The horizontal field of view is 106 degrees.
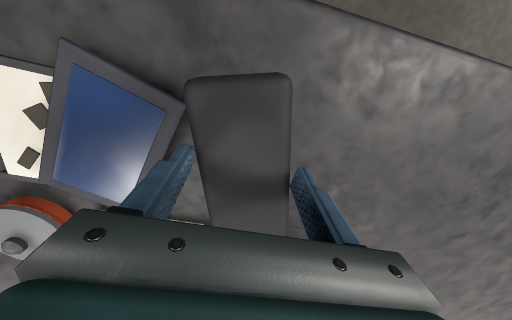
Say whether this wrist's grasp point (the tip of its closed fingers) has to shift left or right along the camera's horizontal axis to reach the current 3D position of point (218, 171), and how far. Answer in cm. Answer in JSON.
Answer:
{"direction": "left", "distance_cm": 1.9}

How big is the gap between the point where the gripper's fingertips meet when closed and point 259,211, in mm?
39

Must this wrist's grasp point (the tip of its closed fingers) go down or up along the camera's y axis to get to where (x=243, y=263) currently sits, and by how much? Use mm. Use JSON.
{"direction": "down", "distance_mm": 23}

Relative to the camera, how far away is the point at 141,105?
24.8 cm

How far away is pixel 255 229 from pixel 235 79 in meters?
0.121

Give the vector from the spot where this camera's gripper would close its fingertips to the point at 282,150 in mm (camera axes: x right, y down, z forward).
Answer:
(27, -12, -16)

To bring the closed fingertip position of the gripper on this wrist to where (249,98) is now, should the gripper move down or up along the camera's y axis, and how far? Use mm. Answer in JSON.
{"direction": "up", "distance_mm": 44}

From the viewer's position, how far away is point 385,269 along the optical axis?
65 mm

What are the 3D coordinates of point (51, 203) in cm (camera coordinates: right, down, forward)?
(-34.9, 7.4, 33.3)

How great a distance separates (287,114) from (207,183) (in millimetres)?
77

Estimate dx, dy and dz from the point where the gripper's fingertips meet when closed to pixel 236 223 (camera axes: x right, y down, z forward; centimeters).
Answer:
(-0.8, 4.8, 1.3)

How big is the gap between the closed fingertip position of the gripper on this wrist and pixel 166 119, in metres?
0.167

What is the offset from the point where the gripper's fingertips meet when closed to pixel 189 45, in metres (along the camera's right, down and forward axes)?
(-0.074, -0.148, 0.089)

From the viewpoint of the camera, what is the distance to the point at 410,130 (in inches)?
12.11

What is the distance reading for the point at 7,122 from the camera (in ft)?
0.863

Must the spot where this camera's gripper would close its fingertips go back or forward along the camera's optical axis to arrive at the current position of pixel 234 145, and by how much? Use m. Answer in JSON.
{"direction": "back", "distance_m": 0.019}

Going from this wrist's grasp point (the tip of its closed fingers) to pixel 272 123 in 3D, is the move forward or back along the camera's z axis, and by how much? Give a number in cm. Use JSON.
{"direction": "back", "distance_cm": 2.5}

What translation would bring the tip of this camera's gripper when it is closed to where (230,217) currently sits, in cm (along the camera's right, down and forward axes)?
(-1.3, 4.2, 1.0)

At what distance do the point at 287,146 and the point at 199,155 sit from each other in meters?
0.062

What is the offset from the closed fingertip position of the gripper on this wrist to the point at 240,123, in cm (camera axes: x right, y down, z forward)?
(-0.2, -2.9, -2.6)
